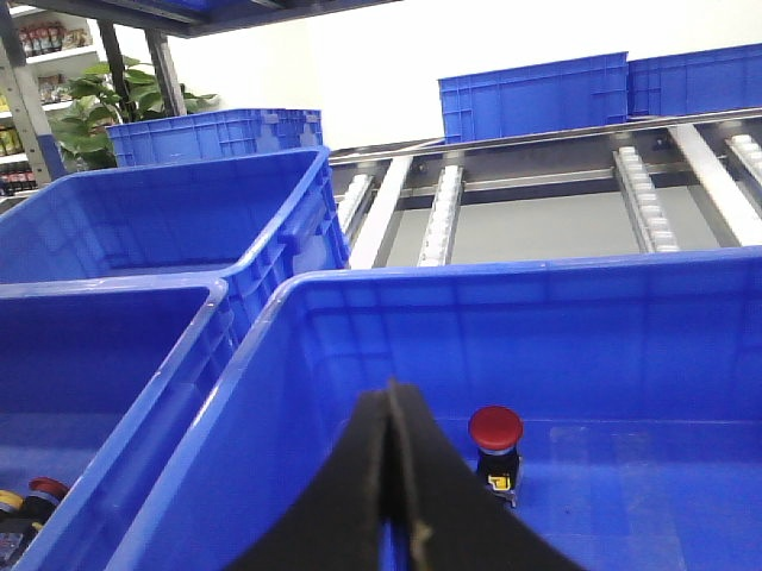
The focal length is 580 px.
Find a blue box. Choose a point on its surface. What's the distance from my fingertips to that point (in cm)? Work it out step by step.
Where the fingertips would meet: at (392, 432), depth ≈ 11.7 cm
Blue box: at (233, 131), depth ≈ 157.1 cm
Ahead = object depth - fingertip depth = 157.1 - 11.7 = 145.4 cm
Right of the fingertips ≈ -38.6 cm
Down from the fingertips ≈ -40.7 cm
Distance = √(ahead² + right² + down²) = √(145.4² + (-38.6)² + (-40.7)²) = 155.8 cm
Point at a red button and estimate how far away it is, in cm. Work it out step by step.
Position in the image: (495, 427)
Edges: (469, 428), (522, 428)
Size in pixels = 522 - 469 = 53 px
True size ≈ 3.7 cm
Distance = focal length · true size / size in pixels = 580 · 3.7 / 53 = 40.5 cm
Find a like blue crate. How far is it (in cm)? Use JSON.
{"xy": [250, 220], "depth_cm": 85.3}
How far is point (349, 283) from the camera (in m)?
0.478
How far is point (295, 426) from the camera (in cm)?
47.2
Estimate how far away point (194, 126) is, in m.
1.591
